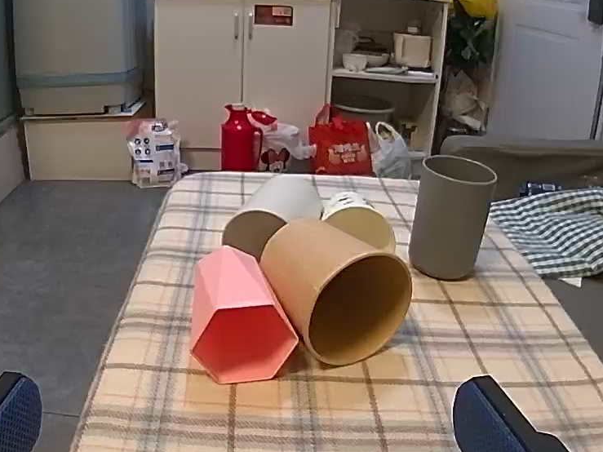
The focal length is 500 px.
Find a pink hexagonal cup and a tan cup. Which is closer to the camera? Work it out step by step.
Pink hexagonal cup: pixel (244, 338), depth ≈ 31.8 cm
Tan cup: pixel (343, 294), depth ≈ 39.0 cm
Comparison: 31.8 < 39.0
Closer to the camera: pink hexagonal cup
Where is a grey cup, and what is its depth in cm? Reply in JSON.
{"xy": [457, 190], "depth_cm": 40.6}
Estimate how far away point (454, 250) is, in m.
0.434
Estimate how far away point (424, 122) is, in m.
2.118
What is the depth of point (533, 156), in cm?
107.0
